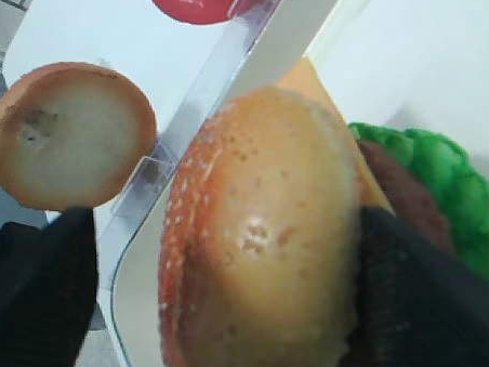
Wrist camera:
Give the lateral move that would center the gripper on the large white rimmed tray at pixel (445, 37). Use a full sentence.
Lining my fingers up with the large white rimmed tray at pixel (445, 37) takes a sideways move of 89 mm right.
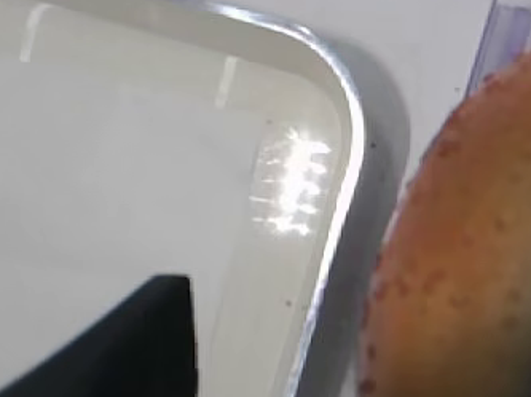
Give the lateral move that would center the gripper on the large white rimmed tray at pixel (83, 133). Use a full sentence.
Lining my fingers up with the large white rimmed tray at pixel (83, 133) takes a sideways move of 85 mm left.
